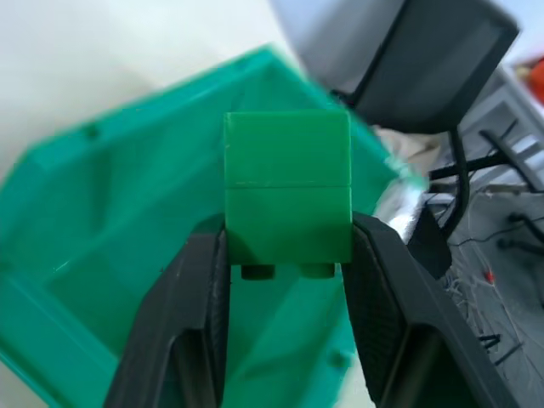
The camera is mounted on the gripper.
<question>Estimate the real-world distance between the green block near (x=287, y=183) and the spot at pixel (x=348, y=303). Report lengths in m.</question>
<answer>0.035 m</answer>
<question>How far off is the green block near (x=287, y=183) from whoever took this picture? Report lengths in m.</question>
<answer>0.086 m</answer>
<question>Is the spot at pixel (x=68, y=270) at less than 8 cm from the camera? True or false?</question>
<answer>false</answer>
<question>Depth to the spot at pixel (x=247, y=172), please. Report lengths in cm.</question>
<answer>8.6 cm</answer>
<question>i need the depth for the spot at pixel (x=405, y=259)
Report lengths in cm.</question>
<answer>6.8 cm</answer>
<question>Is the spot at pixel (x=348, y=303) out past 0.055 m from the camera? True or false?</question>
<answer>true</answer>
